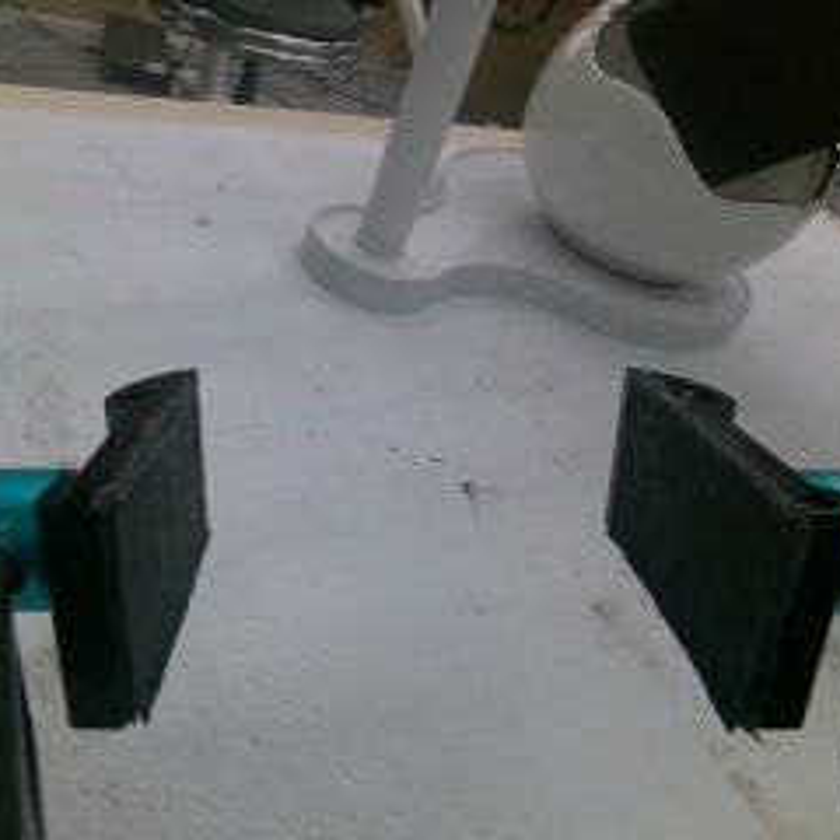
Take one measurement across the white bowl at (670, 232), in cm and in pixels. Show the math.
Actual span: about 12.4 cm
Edges: (536, 86), (778, 246)
Span in the image = sqrt((778 - 536)^2 + (246 - 86)^2) = 290 px
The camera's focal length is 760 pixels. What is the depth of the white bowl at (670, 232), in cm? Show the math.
Distance from the camera = focal length * actual span / span in the image = 760 * 12.4 / 290 = 32.5 cm
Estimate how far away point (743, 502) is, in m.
0.081
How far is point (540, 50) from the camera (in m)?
2.467
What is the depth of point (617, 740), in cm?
18.1
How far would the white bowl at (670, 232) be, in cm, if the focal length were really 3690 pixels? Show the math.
Distance from the camera = focal length * actual span / span in the image = 3690 * 12.4 / 290 = 157.8 cm
